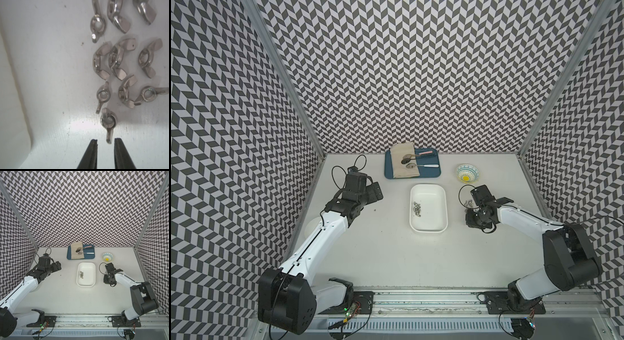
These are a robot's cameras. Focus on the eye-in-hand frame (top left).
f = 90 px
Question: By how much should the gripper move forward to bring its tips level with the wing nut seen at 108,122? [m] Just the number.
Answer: 0.02

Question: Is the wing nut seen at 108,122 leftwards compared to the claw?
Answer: No.

